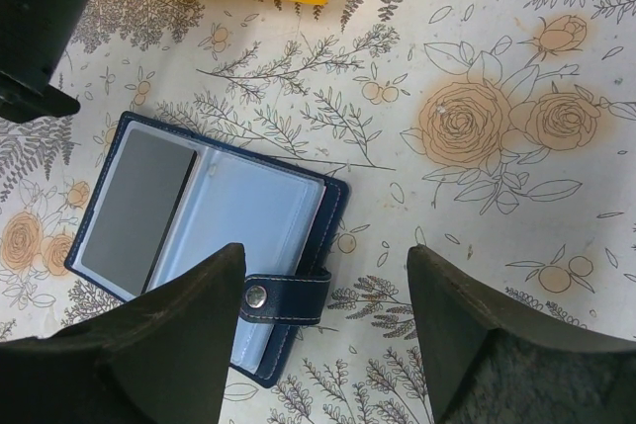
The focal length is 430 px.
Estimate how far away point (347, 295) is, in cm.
20.0
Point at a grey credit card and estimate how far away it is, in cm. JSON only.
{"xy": [146, 185], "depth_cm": 24.1}
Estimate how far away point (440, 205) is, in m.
0.193
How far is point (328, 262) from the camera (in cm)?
20.7
